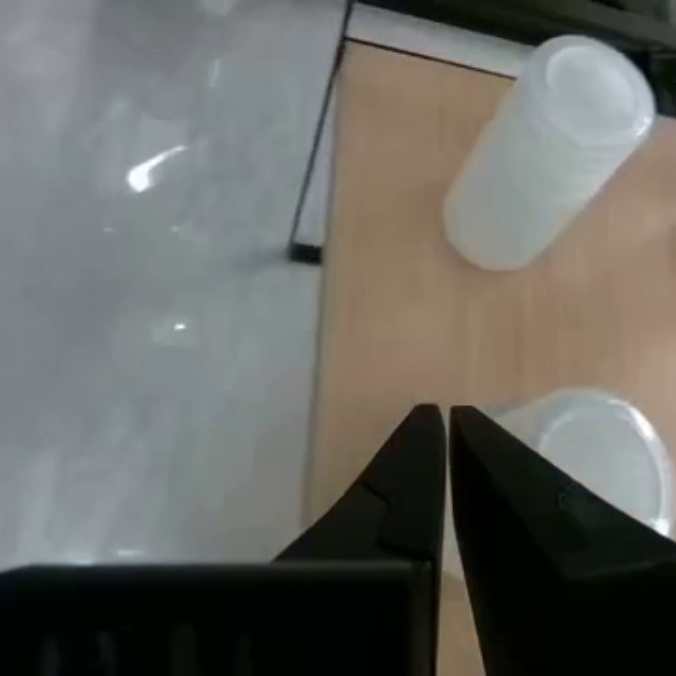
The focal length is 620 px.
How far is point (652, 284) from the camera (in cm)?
20.0
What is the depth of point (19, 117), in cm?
31.8
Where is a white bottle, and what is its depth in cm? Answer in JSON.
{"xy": [573, 122], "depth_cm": 13.7}
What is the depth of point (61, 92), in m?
0.329
